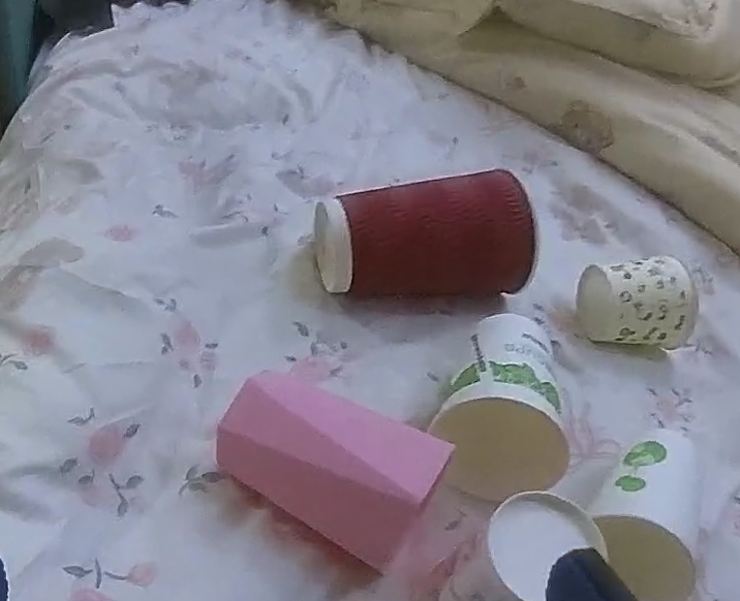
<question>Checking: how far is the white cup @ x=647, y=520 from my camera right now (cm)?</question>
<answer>About 25.1 cm.</answer>
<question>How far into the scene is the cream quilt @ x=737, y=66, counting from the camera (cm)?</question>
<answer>About 71.2 cm.</answer>
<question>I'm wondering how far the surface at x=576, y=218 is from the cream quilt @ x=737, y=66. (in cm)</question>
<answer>About 43.2 cm.</answer>
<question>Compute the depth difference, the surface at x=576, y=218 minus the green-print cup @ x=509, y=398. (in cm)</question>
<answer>About 26.5 cm.</answer>
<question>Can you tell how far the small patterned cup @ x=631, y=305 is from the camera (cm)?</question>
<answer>About 40.5 cm.</answer>
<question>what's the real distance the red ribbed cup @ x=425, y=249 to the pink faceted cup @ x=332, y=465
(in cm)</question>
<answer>About 16.8 cm.</answer>
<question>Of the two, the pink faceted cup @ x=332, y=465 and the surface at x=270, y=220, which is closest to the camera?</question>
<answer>The pink faceted cup @ x=332, y=465.</answer>
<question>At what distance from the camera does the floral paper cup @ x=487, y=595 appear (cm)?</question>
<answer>About 21.4 cm.</answer>
